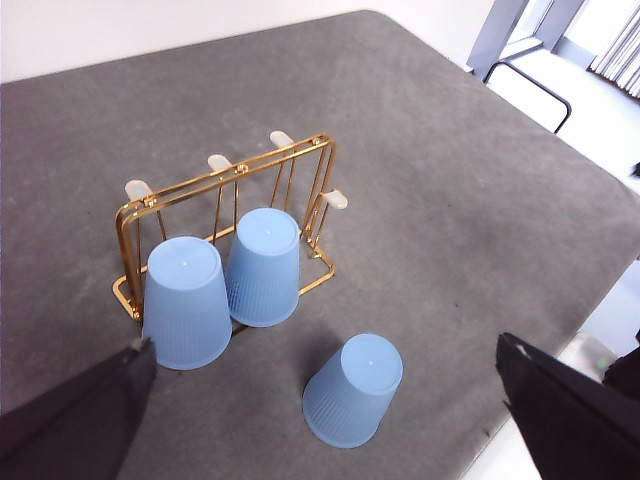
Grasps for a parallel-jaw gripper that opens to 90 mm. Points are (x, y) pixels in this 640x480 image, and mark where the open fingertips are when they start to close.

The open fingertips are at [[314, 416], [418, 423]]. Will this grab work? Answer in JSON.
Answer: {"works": false, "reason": "slips"}

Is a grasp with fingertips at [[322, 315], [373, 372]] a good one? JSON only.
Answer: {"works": false, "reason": "finger_hits_object"}

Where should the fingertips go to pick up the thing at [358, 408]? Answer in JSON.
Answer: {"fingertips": [[323, 353], [397, 412]]}

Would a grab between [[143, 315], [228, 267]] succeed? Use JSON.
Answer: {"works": true}

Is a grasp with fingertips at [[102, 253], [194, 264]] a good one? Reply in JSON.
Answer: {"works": false, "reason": "finger_hits_object"}

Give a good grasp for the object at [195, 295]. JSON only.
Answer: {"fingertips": [[132, 295], [234, 290]]}

